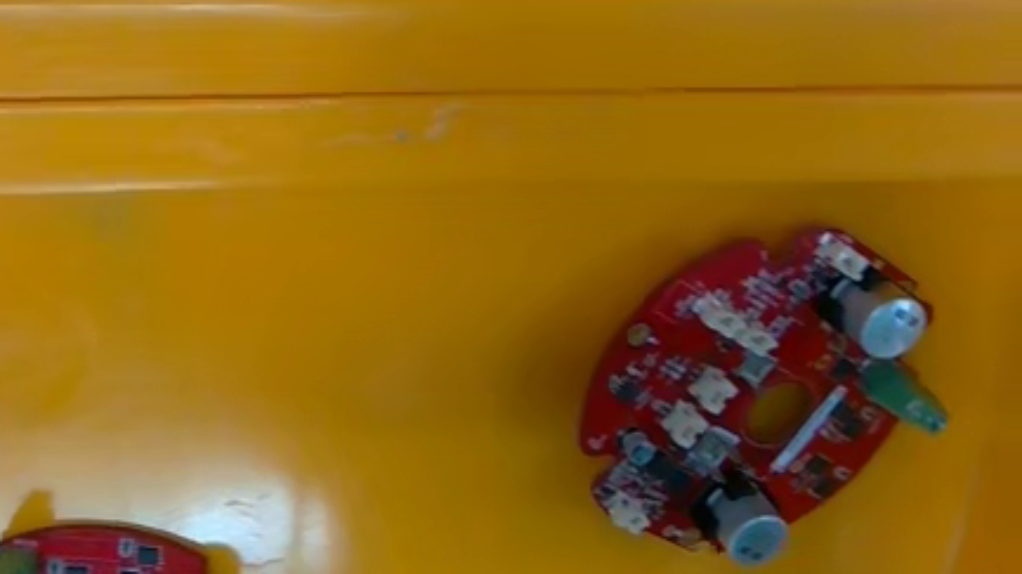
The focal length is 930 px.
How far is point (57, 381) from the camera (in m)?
0.223
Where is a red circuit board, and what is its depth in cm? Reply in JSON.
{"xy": [685, 402], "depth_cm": 22.4}
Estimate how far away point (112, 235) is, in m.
0.211
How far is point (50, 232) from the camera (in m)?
0.210
